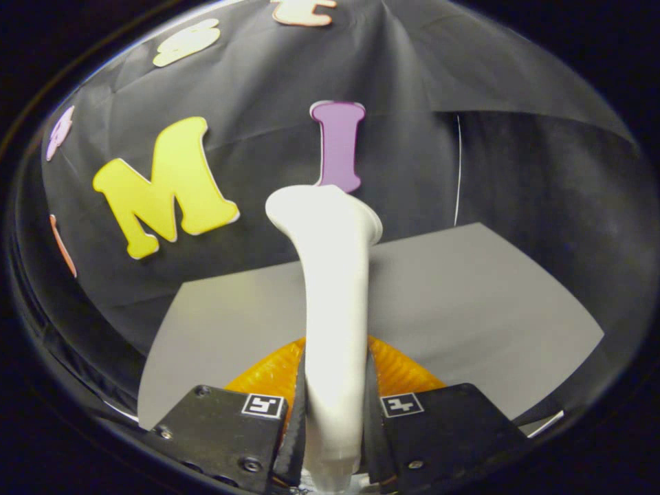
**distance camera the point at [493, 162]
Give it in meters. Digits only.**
0.372

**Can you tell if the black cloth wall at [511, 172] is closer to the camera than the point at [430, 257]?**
no

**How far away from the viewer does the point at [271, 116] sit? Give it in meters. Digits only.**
0.410

